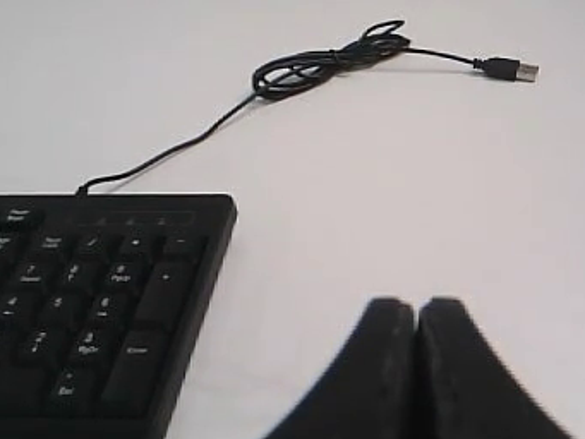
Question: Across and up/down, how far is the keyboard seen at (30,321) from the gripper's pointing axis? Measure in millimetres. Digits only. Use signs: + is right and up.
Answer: -138, -91

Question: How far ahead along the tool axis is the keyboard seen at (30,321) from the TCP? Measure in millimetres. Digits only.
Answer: 177

